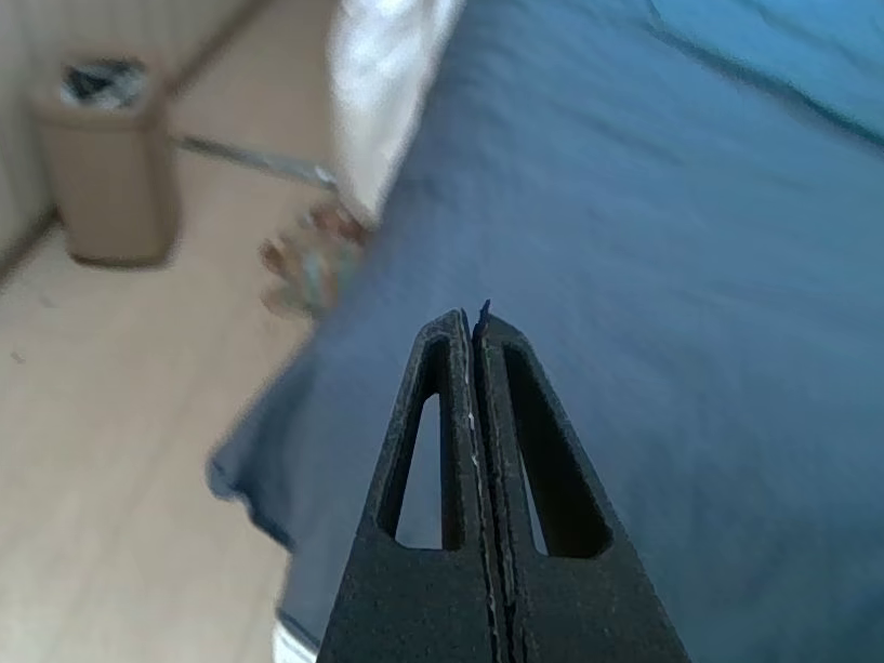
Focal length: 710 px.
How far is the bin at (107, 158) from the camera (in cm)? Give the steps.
Actual size ≈ 15.3 cm
Opposite edges: (46, 165), (169, 152)
Size in the image = √((169 − 46)² + (165 − 152)²) = 124 px
Depth = focal length × actual size / size in the image = 710 × 15.3 / 124 = 87.6 cm
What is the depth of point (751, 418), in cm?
34.1
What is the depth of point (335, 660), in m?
0.069
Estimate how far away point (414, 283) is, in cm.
36.0
